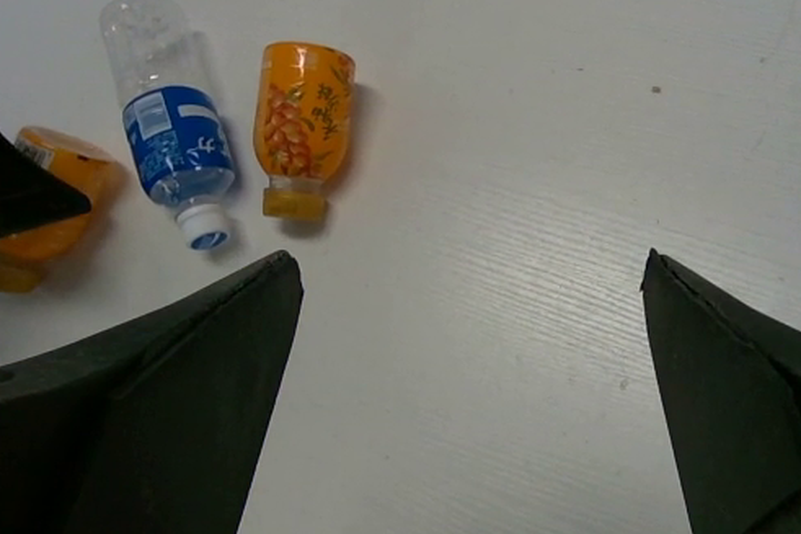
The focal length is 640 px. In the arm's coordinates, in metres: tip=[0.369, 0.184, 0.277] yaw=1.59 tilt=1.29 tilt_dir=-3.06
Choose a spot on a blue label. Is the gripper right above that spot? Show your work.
Blue label: pixel (173, 126)
Spot straight below the gripper: (580, 390)
Offset right in the image ≈ -0.267 m
Offset up in the image ≈ 0.173 m
Image right, in the arm's axes = (cos(yaw), sin(yaw)) = (cos(1.59), sin(1.59)) = (-0.019, 1.000)
Image up, in the arm's axes = (-sin(yaw), cos(yaw)) = (-1.000, -0.019)
Move = offset right * image right + offset up * image up = -0.267 * (-0.019, 1.000) + 0.173 * (-1.000, -0.019) = (-0.168, -0.270) m
Goal = tip + move = (0.369, 0.184) + (-0.168, -0.270) = (0.201, -0.086) m
Length of the move = sqrt((-0.168)^2 + (-0.270)^2) = 0.318 m
Lined up (within 0.02 m)? 0.318 >= 0.02, so no
